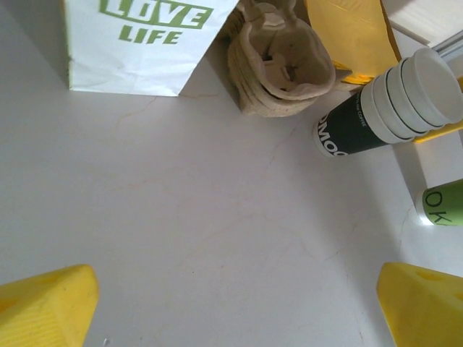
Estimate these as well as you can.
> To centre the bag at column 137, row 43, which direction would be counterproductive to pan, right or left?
right
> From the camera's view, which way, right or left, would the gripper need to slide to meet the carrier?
right
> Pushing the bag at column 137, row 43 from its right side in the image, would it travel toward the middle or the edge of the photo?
the edge
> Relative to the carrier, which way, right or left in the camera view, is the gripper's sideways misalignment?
left
